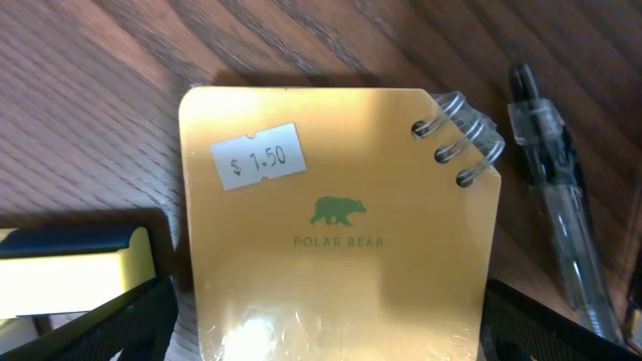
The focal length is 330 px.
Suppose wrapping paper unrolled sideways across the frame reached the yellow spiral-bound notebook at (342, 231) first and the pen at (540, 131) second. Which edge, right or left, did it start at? left
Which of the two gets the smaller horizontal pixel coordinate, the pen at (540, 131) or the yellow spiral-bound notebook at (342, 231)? the yellow spiral-bound notebook
